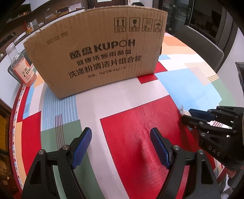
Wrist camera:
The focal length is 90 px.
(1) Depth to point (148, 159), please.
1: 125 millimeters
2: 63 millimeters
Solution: 1: 125 millimeters
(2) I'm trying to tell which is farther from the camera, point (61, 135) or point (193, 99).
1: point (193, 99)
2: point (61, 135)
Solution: 1: point (193, 99)
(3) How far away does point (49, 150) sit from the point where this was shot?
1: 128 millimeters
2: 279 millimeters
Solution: 1: 128 millimeters
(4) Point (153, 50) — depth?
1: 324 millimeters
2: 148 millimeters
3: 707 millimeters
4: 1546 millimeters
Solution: 2: 148 millimeters
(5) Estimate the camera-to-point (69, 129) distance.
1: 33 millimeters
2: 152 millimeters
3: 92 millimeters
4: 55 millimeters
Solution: 2: 152 millimeters
